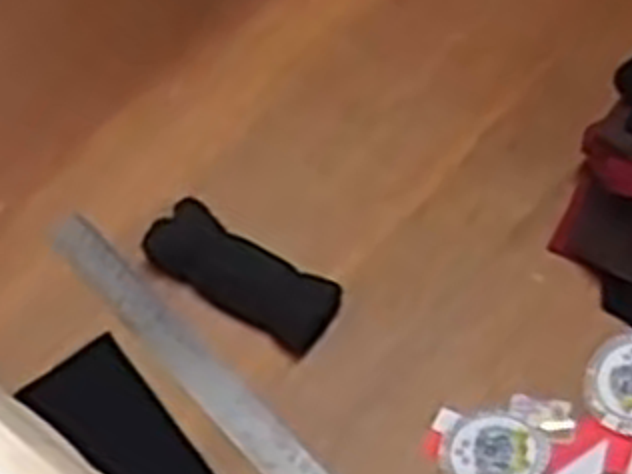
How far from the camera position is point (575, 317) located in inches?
33.49

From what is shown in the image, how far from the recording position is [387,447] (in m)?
0.823

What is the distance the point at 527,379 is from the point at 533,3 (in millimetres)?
293

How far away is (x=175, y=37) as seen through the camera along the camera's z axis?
0.984m

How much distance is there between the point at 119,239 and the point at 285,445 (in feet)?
0.604

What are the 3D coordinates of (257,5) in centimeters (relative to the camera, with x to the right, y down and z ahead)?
(-4.2, -16.7, 98.6)

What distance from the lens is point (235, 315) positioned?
0.871 meters

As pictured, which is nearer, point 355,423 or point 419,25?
point 355,423

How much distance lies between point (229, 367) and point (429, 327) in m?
0.128

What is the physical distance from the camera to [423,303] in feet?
2.827

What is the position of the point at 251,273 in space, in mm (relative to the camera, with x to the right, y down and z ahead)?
(-41, 23, 864)

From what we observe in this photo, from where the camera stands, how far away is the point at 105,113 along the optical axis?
0.962 m

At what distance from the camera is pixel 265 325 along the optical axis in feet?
2.818

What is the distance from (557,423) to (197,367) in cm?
22.6

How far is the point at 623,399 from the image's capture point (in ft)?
2.660

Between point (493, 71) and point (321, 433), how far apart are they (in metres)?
0.289

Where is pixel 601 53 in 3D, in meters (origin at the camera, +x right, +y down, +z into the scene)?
(0.205, -0.133, 0.964)

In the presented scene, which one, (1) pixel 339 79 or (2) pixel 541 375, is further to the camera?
(1) pixel 339 79

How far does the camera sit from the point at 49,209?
92.3 cm

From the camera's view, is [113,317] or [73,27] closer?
[113,317]

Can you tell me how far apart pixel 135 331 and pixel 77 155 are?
147 millimetres
